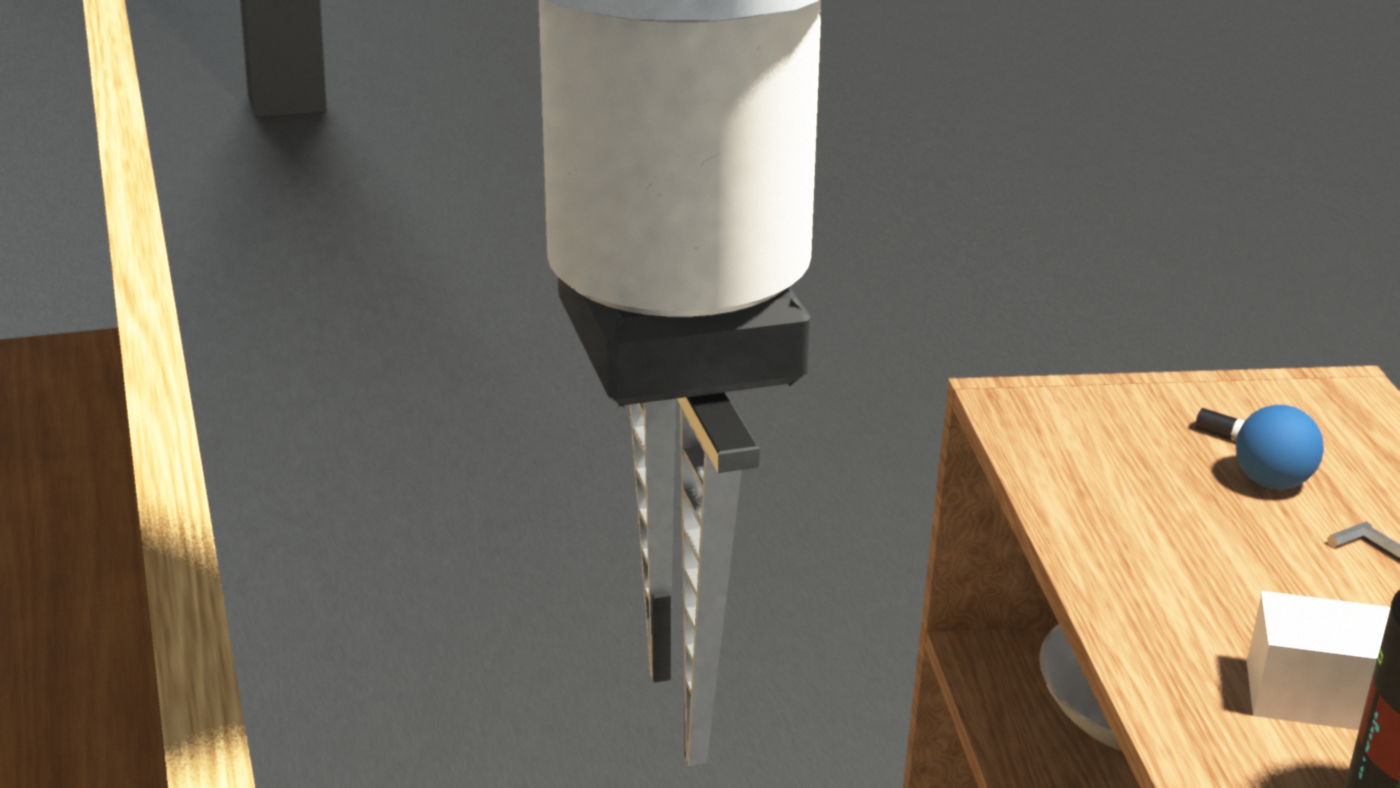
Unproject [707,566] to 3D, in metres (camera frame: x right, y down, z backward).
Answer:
(0.002, 0.044, -0.493)

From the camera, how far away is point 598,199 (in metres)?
0.45

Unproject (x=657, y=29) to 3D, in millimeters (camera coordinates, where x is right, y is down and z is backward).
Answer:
(-9, -81, -427)

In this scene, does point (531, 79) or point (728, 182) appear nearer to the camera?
point (728, 182)

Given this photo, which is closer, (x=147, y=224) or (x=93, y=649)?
(x=147, y=224)

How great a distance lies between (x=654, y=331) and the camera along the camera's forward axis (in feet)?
1.52

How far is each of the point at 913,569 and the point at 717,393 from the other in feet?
6.93

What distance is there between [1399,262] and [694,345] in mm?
3286

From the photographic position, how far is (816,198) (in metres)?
3.65

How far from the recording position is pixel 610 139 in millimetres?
443

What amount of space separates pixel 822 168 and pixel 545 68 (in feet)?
11.02

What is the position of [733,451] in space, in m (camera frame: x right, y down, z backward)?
(0.008, 0.014, -0.457)

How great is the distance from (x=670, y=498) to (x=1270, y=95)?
397.3 centimetres

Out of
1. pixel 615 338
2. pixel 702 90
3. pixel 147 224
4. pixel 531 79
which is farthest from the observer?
pixel 531 79

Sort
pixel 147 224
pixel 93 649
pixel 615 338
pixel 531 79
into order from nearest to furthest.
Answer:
1. pixel 615 338
2. pixel 147 224
3. pixel 93 649
4. pixel 531 79

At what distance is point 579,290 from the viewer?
46.9cm

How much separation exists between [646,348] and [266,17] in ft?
11.58

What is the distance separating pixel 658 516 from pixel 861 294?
276.5 cm

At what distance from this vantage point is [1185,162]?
12.733ft

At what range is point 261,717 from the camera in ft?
7.36

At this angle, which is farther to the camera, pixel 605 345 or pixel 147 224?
pixel 147 224

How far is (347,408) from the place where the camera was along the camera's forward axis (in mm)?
2884

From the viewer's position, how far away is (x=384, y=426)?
2.84 metres
